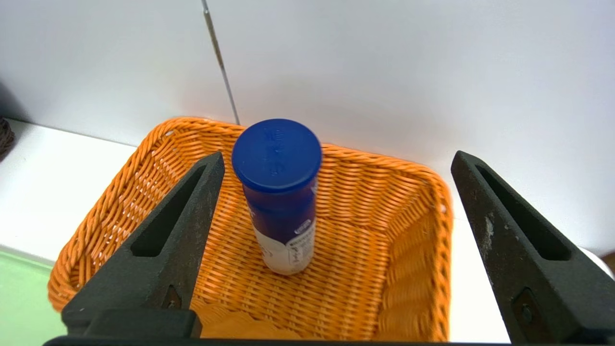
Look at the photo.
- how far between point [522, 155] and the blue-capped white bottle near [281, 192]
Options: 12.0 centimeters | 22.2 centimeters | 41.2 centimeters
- 22.2 centimeters
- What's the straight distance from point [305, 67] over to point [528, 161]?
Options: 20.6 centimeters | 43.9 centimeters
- 20.6 centimeters
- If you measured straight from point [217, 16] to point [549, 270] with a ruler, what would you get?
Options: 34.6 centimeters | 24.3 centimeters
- 24.3 centimeters
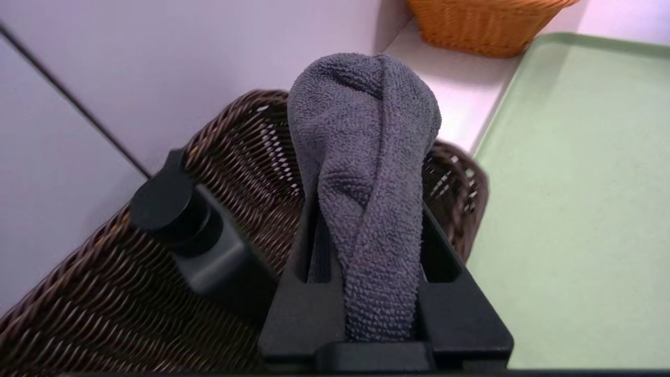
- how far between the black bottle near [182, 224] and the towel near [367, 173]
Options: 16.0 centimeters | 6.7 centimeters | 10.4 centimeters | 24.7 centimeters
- 10.4 centimeters
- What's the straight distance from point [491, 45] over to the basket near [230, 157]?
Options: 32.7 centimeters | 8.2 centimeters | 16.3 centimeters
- 32.7 centimeters
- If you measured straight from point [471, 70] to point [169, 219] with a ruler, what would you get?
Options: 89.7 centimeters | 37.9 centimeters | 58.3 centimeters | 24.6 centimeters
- 37.9 centimeters
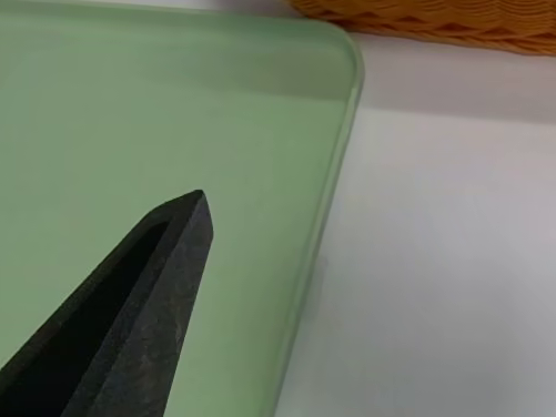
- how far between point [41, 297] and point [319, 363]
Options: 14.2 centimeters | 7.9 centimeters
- 14.2 centimeters
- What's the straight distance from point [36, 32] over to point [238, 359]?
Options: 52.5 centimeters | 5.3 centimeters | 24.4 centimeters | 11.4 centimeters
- 24.4 centimeters
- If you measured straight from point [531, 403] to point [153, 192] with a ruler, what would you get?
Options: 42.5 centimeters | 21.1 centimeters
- 21.1 centimeters
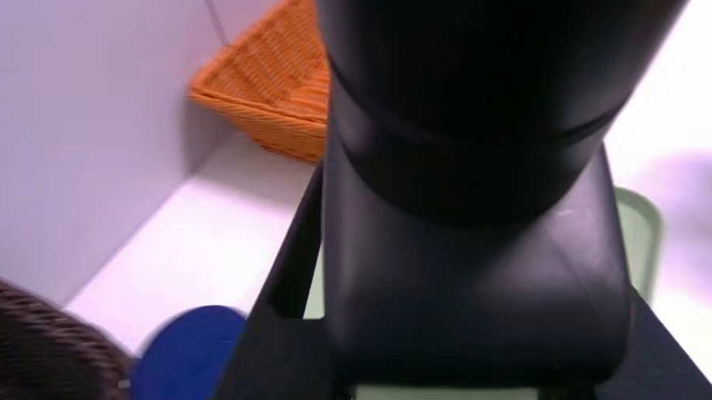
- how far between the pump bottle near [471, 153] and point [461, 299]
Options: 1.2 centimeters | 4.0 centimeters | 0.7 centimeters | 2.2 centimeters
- 2.2 centimeters
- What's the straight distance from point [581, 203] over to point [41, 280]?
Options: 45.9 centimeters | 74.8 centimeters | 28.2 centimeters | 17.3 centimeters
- 45.9 centimeters
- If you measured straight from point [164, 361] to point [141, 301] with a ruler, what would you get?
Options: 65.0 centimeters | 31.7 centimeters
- 31.7 centimeters
